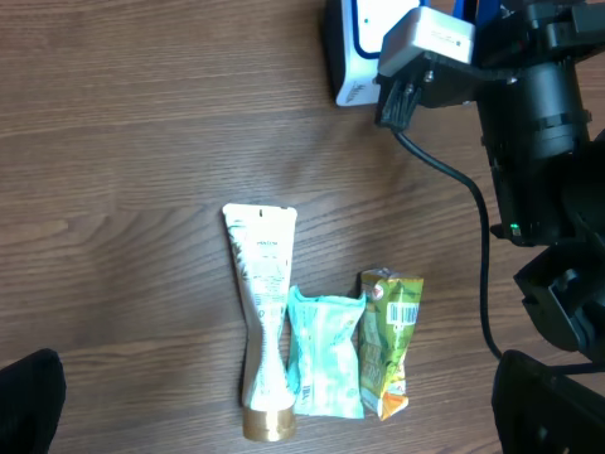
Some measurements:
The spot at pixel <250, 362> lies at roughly 37 cm from the camera.
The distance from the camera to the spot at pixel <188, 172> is 40 cm.
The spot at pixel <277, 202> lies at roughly 42 cm from the camera.
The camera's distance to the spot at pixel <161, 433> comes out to 38 cm.
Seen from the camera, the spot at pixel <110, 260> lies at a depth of 38 cm.
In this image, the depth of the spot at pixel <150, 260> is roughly 39 cm.
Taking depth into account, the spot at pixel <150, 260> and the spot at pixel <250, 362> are 14 cm apart.
